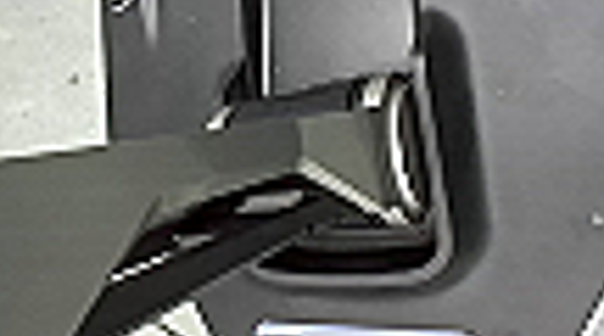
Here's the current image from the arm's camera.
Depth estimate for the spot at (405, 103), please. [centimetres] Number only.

37.7

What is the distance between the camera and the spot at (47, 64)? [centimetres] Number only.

113.4

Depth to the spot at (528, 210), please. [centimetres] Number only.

38.2

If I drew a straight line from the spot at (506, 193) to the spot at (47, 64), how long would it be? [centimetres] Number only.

106.7

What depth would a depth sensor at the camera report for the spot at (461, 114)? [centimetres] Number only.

40.2

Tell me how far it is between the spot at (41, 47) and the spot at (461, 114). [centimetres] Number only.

104.2

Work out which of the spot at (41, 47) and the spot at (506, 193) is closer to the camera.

spot at (506, 193)

